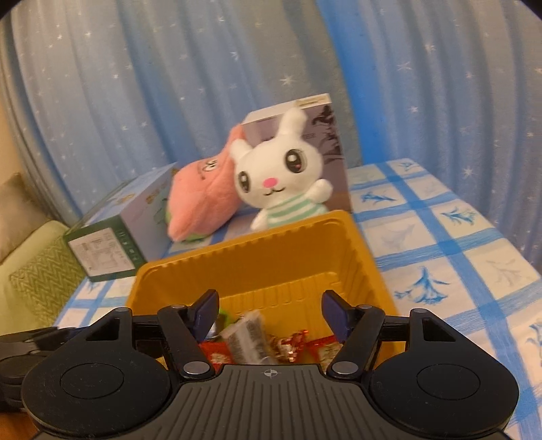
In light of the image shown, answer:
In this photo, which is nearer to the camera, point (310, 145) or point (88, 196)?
point (310, 145)

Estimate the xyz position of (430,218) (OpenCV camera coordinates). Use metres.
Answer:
(0.237, -0.023, 0.323)

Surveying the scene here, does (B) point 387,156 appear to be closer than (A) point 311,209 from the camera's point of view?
No

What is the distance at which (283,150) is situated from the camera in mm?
297

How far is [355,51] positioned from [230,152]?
37.5 centimetres

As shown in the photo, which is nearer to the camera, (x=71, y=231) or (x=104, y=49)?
(x=71, y=231)

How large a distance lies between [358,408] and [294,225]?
241mm

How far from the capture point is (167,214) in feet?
1.49

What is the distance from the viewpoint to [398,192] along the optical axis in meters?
0.41

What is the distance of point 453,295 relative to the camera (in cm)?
21.6

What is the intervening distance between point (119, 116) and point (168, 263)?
0.62 metres

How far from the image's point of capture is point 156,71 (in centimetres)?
56.9

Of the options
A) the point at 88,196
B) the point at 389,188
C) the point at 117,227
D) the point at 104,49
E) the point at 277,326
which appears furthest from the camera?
the point at 88,196

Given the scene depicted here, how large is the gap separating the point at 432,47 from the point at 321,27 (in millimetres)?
231

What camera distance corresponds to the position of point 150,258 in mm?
423

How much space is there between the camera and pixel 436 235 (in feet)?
0.96

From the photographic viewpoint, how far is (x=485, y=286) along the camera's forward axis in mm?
203

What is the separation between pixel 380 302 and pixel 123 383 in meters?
0.18

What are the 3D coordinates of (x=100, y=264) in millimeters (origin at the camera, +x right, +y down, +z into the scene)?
(-342, 61, 426)

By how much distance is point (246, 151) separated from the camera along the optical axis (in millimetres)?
342

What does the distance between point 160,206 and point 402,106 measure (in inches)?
22.50

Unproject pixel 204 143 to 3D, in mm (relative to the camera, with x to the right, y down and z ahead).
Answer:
(-180, -250, 649)

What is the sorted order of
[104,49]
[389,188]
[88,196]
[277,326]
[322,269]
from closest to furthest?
[277,326] < [322,269] < [389,188] < [104,49] < [88,196]
